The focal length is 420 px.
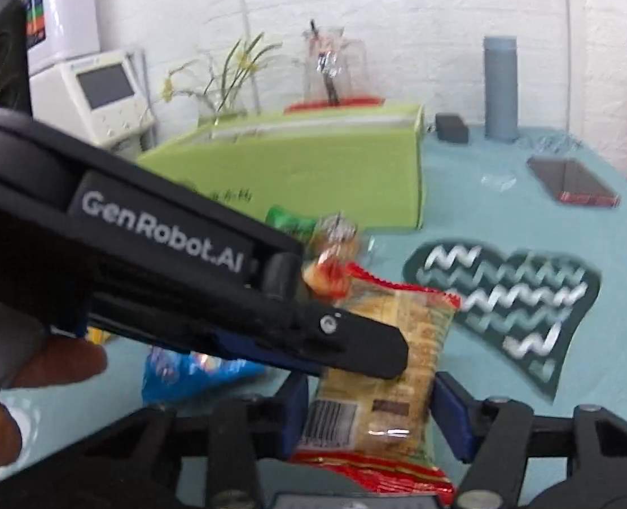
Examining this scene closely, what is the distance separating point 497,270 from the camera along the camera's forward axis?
0.281 metres

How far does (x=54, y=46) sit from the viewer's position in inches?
28.39

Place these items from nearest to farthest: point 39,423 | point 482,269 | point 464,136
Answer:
1. point 39,423
2. point 482,269
3. point 464,136

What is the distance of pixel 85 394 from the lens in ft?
0.743

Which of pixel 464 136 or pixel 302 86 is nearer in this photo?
pixel 464 136

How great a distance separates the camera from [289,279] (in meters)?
0.081

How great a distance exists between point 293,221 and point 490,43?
1.718 feet

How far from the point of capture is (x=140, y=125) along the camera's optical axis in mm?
911

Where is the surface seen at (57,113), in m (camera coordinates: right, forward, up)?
(-0.572, 0.766, 0.315)

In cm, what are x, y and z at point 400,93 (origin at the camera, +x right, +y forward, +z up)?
(17.1, 80.3, 33.2)

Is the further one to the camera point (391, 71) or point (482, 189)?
point (391, 71)

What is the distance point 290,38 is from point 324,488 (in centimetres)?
85.8

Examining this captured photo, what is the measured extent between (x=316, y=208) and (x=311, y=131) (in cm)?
16.5

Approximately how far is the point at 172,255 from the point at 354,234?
0.838ft

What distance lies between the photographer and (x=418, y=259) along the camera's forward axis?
316 mm

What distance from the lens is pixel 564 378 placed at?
0.184 metres

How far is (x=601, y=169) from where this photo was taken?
1.534 feet

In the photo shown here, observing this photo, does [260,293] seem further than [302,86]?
No

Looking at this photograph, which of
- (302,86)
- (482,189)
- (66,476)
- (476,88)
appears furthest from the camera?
(302,86)

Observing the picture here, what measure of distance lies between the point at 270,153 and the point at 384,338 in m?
0.273

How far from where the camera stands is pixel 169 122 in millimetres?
971

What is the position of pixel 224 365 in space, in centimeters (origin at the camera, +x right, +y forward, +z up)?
(-4.8, 21.4, -5.8)

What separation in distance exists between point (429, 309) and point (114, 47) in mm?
1112
